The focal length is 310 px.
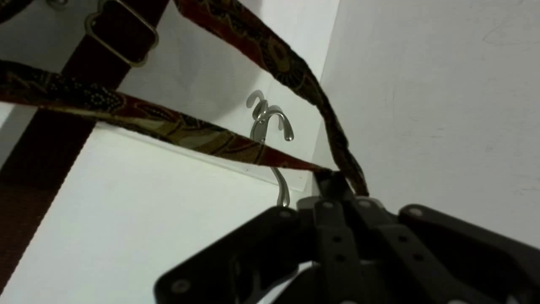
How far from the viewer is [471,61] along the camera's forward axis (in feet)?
1.10

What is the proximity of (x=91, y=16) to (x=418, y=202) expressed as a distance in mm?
334

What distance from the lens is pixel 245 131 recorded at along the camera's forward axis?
0.31 meters

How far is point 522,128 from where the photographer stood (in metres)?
0.30

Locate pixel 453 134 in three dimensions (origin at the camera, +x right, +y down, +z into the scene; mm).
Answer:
(193, -21, 331)

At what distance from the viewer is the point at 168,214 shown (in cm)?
26.8

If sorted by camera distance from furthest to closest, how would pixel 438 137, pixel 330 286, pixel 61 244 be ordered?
pixel 438 137 > pixel 61 244 > pixel 330 286

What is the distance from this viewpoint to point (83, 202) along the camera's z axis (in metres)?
0.21

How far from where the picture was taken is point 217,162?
0.30m

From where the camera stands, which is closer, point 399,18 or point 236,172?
point 236,172

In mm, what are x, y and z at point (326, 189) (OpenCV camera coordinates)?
(25, 17, 144)

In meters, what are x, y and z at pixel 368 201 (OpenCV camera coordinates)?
(0.040, 0.020, 0.130)

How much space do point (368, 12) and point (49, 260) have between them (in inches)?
17.07

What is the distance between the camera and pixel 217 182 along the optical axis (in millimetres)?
309

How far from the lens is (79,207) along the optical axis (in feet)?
0.69

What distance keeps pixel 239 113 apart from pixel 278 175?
107mm

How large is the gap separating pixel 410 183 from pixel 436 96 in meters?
0.10

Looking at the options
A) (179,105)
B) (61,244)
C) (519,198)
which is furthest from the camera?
(519,198)

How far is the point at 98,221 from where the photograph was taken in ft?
0.73

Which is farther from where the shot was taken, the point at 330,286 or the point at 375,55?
the point at 375,55

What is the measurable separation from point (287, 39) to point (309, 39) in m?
0.05

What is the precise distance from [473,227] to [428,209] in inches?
0.64

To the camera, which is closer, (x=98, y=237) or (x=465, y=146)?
(x=98, y=237)
